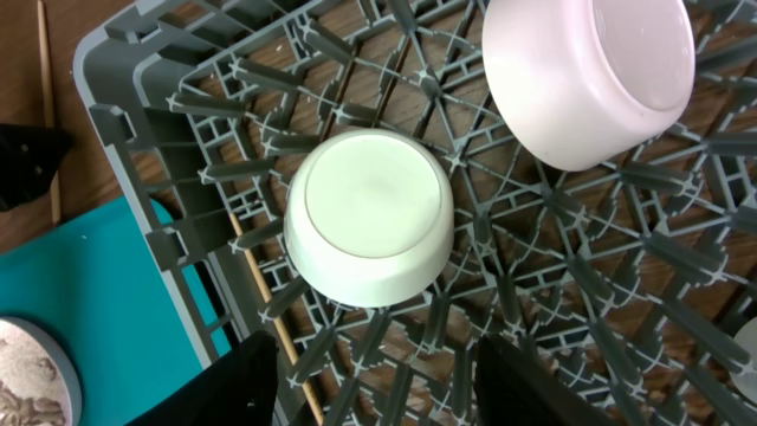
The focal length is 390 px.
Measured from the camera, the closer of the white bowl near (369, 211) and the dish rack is the white bowl.
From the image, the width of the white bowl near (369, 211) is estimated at 0.10 m.
